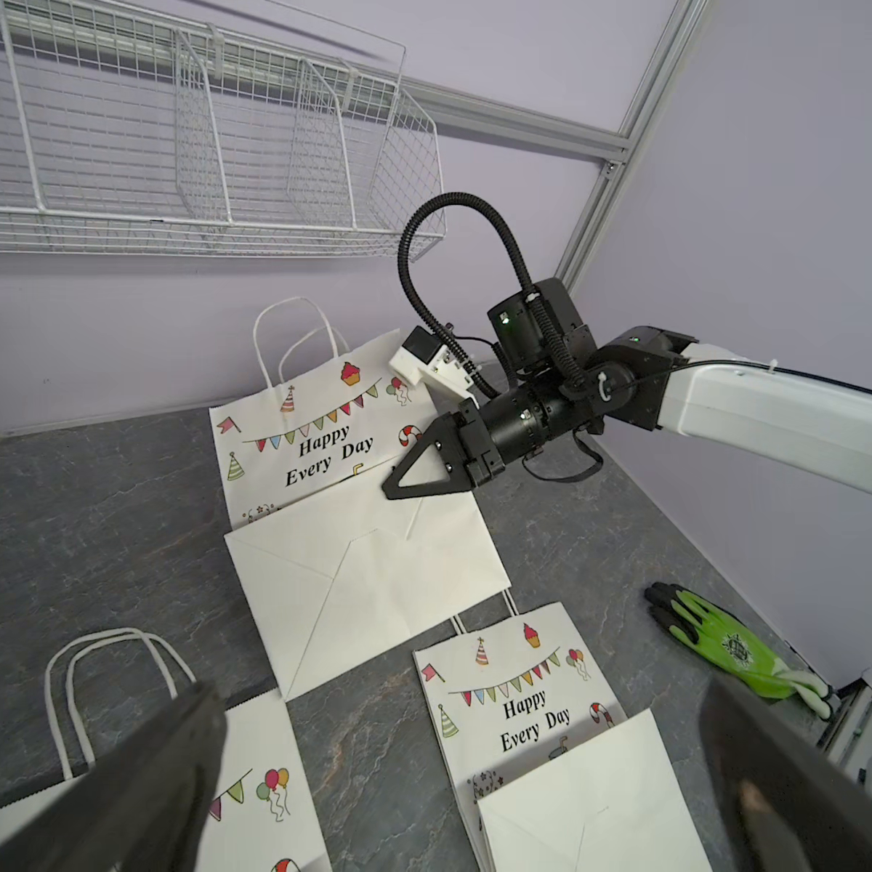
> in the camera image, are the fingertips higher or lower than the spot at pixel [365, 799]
higher
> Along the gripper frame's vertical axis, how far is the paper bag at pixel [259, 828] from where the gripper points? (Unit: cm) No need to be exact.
33 cm down
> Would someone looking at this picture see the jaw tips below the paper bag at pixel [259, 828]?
no
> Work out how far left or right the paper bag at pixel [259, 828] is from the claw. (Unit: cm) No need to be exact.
14 cm to the left
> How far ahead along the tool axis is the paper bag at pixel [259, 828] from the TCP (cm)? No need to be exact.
14 cm
